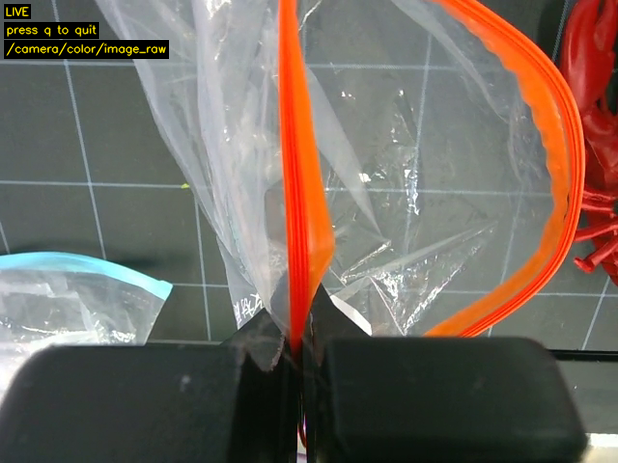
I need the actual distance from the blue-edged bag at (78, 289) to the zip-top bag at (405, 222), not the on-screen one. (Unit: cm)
33.2

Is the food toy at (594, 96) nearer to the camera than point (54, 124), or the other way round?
food toy at (594, 96)

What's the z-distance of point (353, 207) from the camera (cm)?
36.9

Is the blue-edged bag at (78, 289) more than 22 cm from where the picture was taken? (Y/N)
Y

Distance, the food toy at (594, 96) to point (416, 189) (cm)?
15.4

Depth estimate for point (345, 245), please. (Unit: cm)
38.3

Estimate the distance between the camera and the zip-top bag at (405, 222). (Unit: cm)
37.3

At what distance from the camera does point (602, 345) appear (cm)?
42.0

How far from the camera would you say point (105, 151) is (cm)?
35.7

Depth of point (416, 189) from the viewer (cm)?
36.1

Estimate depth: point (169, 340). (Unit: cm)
43.6

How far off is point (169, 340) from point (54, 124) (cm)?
25.2

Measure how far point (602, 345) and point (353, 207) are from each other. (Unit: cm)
32.6

